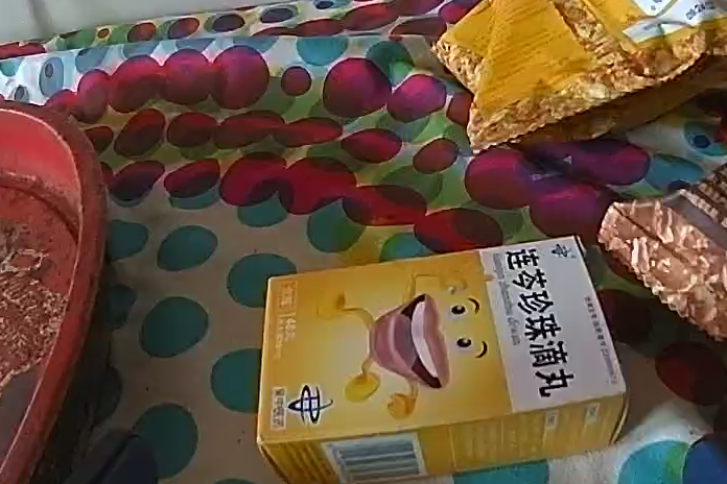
The span of the yellow medicine box located at <438, 363> from edge to edge is 2.2 in.
The real-world length of the yellow medicine box located at <438, 363> comes to approximately 3.3 in.
The depth at the yellow medicine box located at <438, 363> is 5.9 in.
